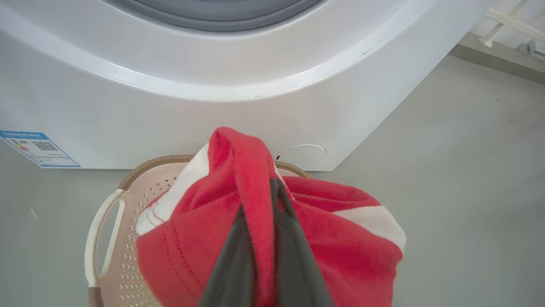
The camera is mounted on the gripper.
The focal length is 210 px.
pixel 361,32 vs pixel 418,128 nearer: Pixel 361,32
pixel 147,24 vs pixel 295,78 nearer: Pixel 147,24
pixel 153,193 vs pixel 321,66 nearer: Pixel 321,66
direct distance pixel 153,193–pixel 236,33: 22 centimeters
